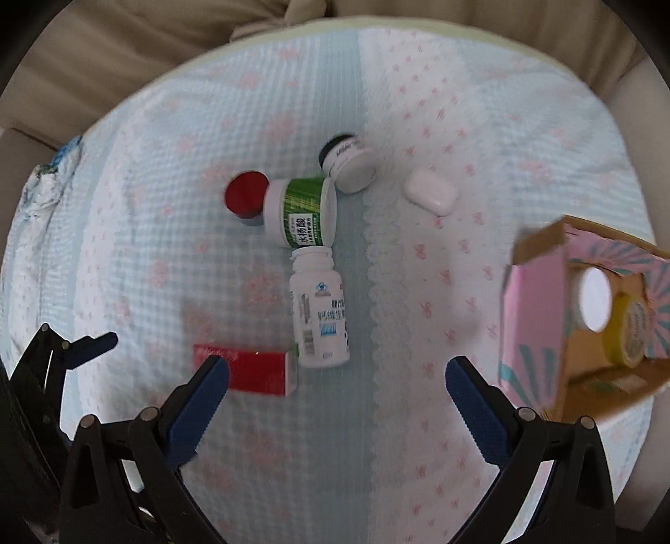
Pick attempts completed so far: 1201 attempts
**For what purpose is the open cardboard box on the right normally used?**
Storing or carrying items

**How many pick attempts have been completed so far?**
1201 attempts

**Along the viewing direction, how far away is the white bottle seen at (319,309)?**
22.3 cm

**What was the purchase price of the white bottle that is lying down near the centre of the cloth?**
The photo cannot show its price.

**Say whether the pink cardboard box seen at (535,330) sits closer to the lens than the cloth seen at (418,104) does. True or false?**
True

**i need the depth for the black-lidded white jar seen at (347,161)**
22.8 cm

**How far from the camera would you say the white case seen at (431,191) is?**
25.4 cm

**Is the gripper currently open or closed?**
The gripper is open, with its two fingers held wide apart.

